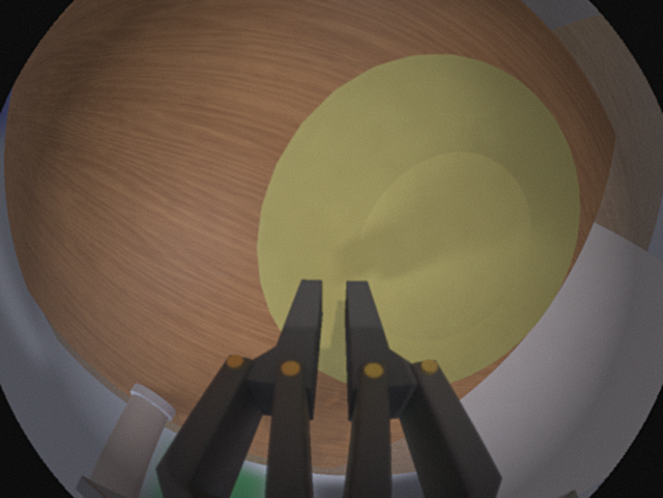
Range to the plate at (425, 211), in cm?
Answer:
10.7
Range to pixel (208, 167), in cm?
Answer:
10.3
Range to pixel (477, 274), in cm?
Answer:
12.2
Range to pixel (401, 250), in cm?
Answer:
11.6
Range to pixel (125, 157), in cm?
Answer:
9.6
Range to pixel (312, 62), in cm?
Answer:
8.2
